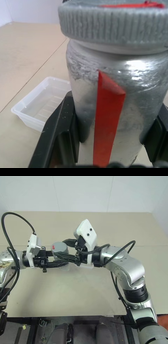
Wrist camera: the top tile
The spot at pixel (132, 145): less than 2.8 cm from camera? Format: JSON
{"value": false}
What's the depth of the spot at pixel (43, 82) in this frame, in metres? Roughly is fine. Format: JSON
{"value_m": 0.28}
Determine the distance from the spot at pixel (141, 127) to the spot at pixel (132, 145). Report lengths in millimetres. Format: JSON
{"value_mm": 15}
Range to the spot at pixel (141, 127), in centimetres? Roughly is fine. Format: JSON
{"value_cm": 6}
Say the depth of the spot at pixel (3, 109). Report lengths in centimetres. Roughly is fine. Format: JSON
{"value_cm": 30}
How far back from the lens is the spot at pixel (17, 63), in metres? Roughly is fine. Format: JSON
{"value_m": 0.45}
